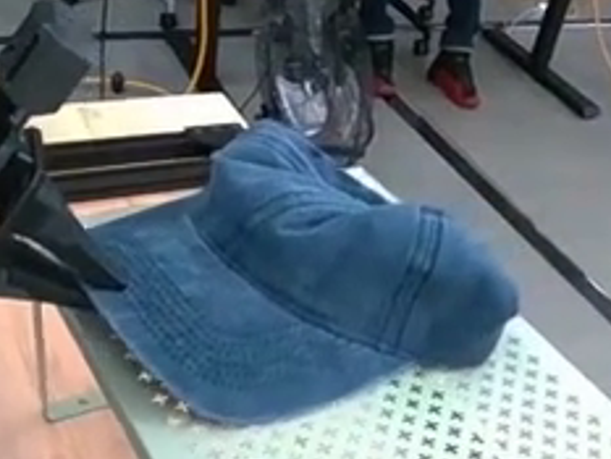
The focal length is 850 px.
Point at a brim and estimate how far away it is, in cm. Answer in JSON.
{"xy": [250, 363], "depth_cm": 40.2}
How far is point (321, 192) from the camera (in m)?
0.446
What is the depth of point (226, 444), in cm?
38.1
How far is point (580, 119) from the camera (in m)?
3.164
